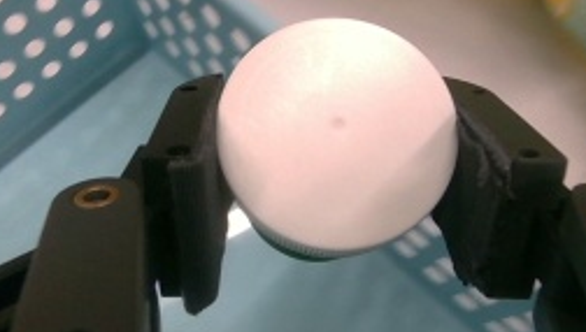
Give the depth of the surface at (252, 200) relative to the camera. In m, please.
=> 0.09
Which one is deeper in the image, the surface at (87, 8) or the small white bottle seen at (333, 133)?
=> surface at (87, 8)
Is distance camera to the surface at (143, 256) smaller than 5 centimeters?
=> no
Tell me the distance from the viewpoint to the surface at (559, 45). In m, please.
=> 0.26
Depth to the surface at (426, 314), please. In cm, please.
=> 21
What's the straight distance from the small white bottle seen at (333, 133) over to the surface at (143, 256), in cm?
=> 4
